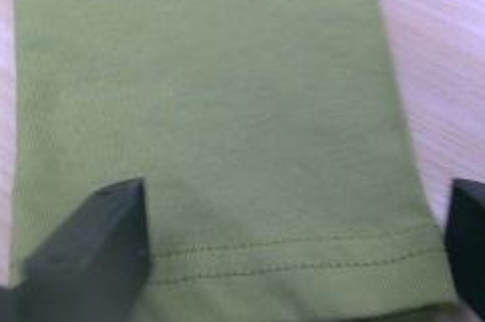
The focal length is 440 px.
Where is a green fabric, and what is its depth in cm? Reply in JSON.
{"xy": [206, 73], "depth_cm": 12.9}
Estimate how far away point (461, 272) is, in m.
0.086
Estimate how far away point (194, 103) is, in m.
0.125
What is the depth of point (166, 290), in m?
0.100
